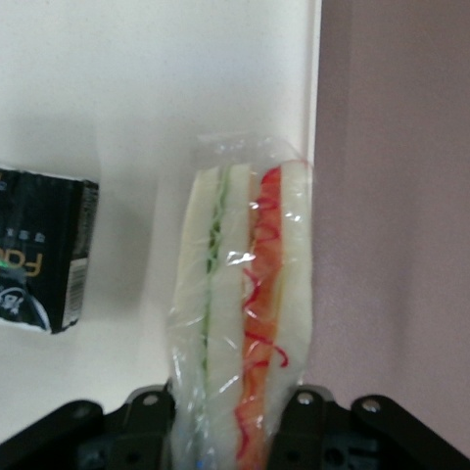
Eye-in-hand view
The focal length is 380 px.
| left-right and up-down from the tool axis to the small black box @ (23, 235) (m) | 0.097 left, 0.051 up |
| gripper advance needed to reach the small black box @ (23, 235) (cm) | 2.0 |
